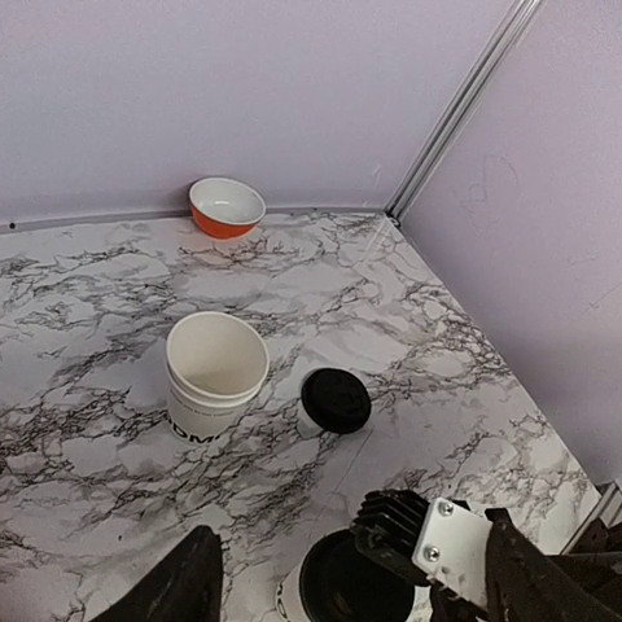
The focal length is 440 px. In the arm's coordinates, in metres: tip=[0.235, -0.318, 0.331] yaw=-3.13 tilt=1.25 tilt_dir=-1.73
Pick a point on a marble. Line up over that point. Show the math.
Marble: pixel (62, 485)
Where the gripper would land: (191, 620)
Gap right in the image: about -0.139 m
Gap up in the image: about 0.095 m
Image right, in the arm's axes = (cos(yaw), sin(yaw)) = (cos(-3.13), sin(-3.13)) = (-1.000, -0.012)
Image up, in the arm's axes = (-sin(yaw), cos(yaw)) = (0.012, -1.000)
Move = gap right * image right + gap up * image up = -0.139 * (-1.000, -0.012) + 0.095 * (0.012, -1.000) = (0.140, -0.093) m
New position = tip + move = (0.235, -0.318) + (0.140, -0.093) = (0.375, -0.411) m
Length of the move = sqrt(0.140^2 + (-0.093)^2) = 0.168 m
Lined up to begin with (within 0.02 m)? 0.168 >= 0.02, so no
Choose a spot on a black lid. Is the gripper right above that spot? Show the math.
Black lid: pixel (333, 395)
Where the gripper would land: (191, 620)
Gap right in the image: about 0.122 m
Gap up in the image: about 0.269 m
Image right, in the arm's axes = (cos(yaw), sin(yaw)) = (cos(-3.13), sin(-3.13)) = (-1.000, -0.012)
Image up, in the arm's axes = (-sin(yaw), cos(yaw)) = (0.012, -1.000)
Move = gap right * image right + gap up * image up = 0.122 * (-1.000, -0.012) + 0.269 * (0.012, -1.000) = (-0.119, -0.270) m
New position = tip + move = (0.235, -0.318) + (-0.119, -0.270) = (0.116, -0.588) m
Length of the move = sqrt((-0.119)^2 + (-0.270)^2) = 0.295 m
Lined up (within 0.02 m)? 0.295 >= 0.02, so no
